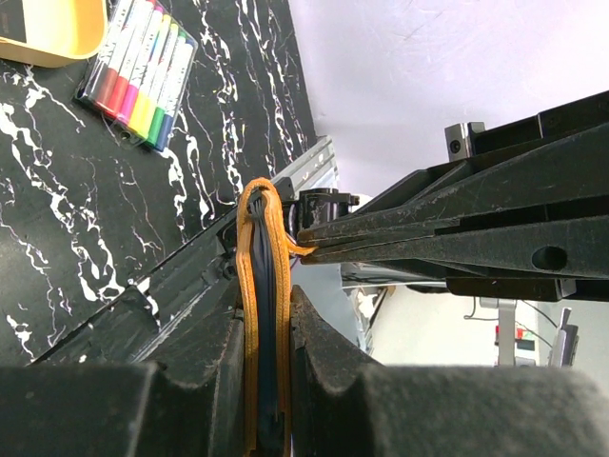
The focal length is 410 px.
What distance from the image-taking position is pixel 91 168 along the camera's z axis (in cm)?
36.0

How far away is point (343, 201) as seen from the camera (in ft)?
1.74

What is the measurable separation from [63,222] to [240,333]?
12.37 inches

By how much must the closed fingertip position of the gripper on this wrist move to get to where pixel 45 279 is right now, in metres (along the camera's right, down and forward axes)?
(-0.200, 0.023, 0.173)

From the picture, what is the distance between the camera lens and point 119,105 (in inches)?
14.60

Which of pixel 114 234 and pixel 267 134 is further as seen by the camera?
pixel 267 134

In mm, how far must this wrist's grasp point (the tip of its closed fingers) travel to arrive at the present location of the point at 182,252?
344

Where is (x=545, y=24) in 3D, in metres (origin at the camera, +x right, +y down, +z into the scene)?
(0.339, -0.288, 0.602)

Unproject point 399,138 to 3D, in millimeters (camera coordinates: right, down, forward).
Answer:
(169, -163, 758)

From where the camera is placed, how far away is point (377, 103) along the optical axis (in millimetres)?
741

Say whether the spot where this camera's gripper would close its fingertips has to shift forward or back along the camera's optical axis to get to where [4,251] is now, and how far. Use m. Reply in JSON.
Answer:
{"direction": "forward", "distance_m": 0.145}

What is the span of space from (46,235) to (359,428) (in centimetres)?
36.5

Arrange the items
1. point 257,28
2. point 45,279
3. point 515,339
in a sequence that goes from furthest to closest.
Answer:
point 515,339, point 257,28, point 45,279

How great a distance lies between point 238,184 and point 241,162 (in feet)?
0.10

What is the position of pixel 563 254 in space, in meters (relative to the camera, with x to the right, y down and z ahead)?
(0.082, 0.008, 0.136)

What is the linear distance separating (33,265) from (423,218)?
31.1cm

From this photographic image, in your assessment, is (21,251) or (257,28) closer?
(21,251)

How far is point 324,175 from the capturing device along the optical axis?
0.81 metres

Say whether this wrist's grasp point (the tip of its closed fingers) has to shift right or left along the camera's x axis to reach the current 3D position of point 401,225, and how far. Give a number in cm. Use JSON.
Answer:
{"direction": "right", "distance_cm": 4.7}

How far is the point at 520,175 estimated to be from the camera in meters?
0.14

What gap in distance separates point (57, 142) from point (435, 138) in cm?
60.0

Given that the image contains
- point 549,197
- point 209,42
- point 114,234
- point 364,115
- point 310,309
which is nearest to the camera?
point 310,309

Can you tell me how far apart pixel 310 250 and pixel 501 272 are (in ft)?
0.26

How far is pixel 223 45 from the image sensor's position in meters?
0.53

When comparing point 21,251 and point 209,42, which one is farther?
point 209,42

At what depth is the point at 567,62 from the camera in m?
0.61

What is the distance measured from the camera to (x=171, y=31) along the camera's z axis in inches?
17.06
